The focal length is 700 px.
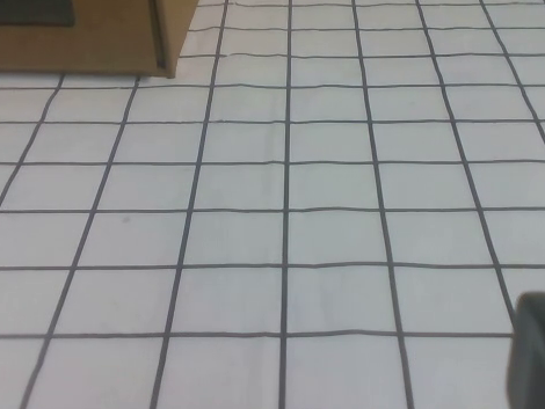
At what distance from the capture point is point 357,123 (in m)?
0.408

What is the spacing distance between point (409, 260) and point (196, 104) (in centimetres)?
17.6

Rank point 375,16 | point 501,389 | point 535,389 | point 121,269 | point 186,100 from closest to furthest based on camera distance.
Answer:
point 535,389 → point 501,389 → point 121,269 → point 186,100 → point 375,16

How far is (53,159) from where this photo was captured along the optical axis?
15.33 inches

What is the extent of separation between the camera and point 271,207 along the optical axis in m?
0.352

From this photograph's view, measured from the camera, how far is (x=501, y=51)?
0.469 m

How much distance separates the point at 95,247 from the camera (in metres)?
0.334

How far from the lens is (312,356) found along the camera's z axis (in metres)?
0.281

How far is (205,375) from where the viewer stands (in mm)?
276

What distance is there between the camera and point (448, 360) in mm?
278

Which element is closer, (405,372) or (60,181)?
(405,372)

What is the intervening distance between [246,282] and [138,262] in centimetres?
5.2

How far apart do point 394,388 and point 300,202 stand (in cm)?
11.7

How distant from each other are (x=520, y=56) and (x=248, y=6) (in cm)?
20.2

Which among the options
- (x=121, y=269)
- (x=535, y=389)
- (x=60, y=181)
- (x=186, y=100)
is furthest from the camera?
(x=186, y=100)

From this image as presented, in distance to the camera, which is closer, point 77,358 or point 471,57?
point 77,358

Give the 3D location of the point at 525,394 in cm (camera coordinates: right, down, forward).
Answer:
(3.9, 3.0, 10.8)

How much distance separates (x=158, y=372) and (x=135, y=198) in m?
0.111

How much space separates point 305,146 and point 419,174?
0.066 metres

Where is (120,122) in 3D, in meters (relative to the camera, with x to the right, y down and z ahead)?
(-0.089, -0.048, 0.416)

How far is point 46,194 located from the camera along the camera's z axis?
36.6cm

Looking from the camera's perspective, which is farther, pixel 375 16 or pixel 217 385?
pixel 375 16

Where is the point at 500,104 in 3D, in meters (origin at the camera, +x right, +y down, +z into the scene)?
(0.137, -0.060, 0.418)
